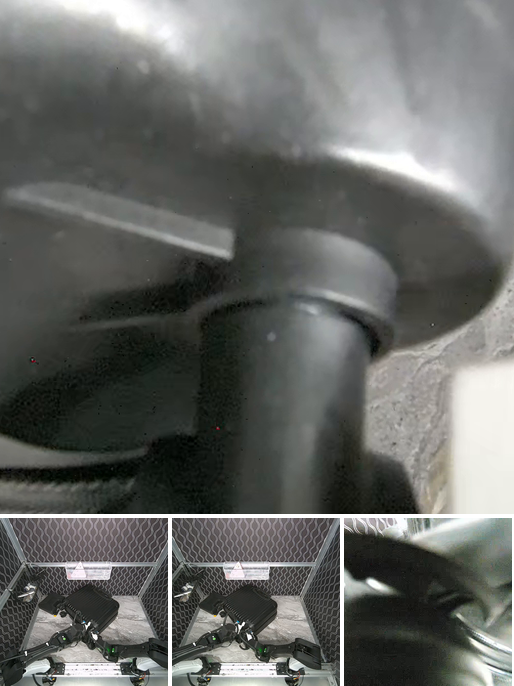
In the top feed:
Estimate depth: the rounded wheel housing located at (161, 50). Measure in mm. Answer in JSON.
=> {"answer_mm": 56}
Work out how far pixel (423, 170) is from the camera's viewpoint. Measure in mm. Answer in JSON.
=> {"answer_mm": 62}
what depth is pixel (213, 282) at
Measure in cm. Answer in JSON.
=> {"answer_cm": 6.9}
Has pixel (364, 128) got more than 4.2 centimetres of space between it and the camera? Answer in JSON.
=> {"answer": true}
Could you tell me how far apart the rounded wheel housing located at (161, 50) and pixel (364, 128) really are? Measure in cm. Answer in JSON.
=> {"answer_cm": 1.8}
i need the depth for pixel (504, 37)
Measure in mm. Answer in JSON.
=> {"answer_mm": 67}
